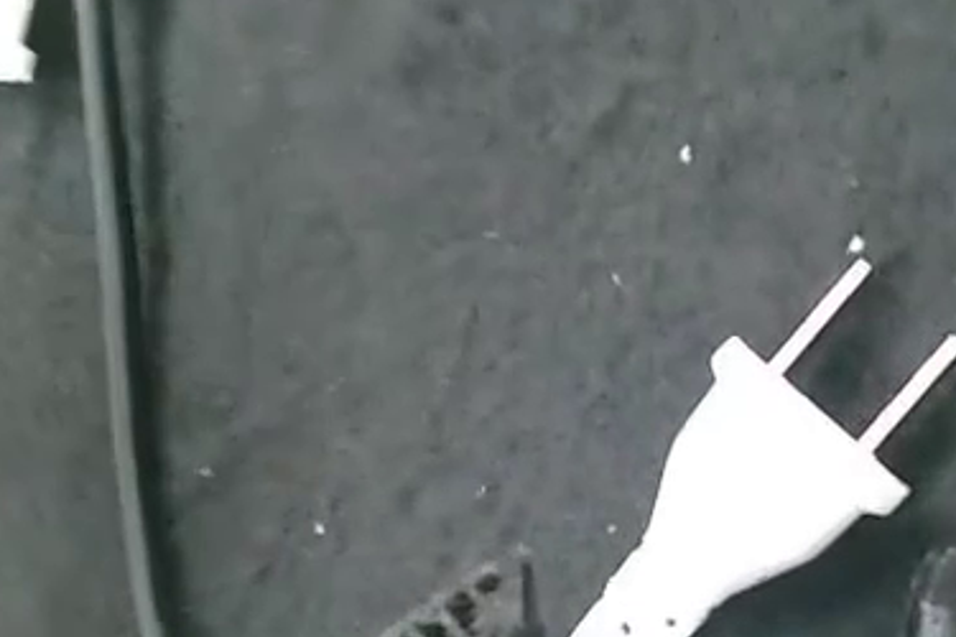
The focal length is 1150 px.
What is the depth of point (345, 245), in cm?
14.9
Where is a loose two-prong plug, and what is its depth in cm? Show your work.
Location: (758, 482)
Edge pixels: (699, 406), (809, 562)
Span in the image = sqrt((809 - 699)^2 + (562 - 406)^2) = 191 px
Real span ≈ 2.0 cm
Distance from the camera = focal length * real span / span in the image = 1150 * 2.0 / 191 = 12.0 cm
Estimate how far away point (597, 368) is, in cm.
13.8
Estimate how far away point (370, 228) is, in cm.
14.8
